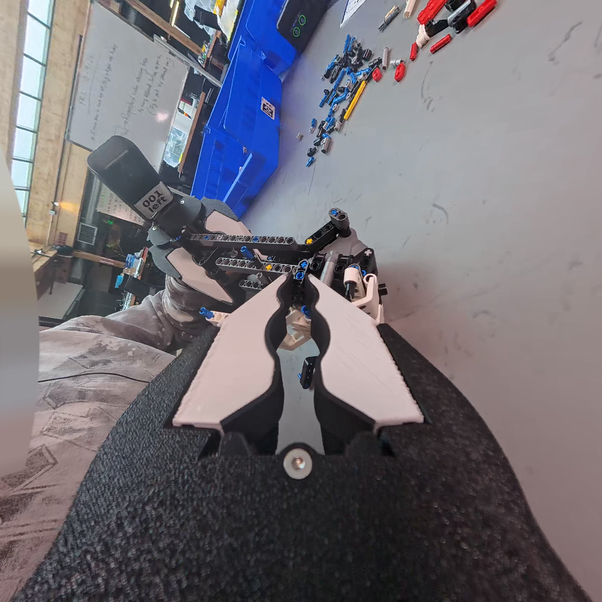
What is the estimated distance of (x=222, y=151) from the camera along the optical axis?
635mm

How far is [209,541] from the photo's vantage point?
4.2cm

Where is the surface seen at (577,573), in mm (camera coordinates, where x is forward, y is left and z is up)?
(90, -99, -98)

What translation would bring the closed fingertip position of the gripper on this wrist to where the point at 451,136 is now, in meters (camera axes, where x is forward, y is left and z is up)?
(0.024, -0.105, 0.101)

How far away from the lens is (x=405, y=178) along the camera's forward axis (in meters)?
0.201

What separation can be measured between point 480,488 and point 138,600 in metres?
0.062

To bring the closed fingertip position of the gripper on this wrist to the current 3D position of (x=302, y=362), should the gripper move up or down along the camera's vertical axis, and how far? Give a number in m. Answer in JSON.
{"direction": "down", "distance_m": 0.076}

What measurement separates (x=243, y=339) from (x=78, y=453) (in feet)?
0.890

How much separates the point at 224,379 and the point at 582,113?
0.199 m

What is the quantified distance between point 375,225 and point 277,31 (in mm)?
533

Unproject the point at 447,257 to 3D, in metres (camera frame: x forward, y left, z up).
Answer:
(0.158, -0.091, 0.027)

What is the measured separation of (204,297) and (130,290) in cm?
340.3

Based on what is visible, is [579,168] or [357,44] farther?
[357,44]

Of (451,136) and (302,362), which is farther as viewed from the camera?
(302,362)

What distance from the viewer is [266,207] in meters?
0.444

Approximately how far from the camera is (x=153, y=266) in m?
4.032

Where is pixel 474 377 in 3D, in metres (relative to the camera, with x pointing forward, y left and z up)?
(0.131, -0.090, -0.040)

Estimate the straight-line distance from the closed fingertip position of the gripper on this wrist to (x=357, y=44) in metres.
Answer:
0.341

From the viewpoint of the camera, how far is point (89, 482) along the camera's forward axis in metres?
0.052

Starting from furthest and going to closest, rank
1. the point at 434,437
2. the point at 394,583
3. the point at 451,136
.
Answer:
the point at 451,136, the point at 434,437, the point at 394,583

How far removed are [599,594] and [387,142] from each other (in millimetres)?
283

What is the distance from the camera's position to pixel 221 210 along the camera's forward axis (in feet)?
0.925

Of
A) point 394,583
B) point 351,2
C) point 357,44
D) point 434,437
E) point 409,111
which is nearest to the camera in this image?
point 394,583

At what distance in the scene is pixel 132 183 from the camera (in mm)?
246

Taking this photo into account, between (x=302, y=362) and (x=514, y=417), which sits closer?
(x=514, y=417)

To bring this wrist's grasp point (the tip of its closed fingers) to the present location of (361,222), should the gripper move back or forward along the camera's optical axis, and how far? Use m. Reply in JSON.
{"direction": "forward", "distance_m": 0.079}

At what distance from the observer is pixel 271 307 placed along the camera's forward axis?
0.105m
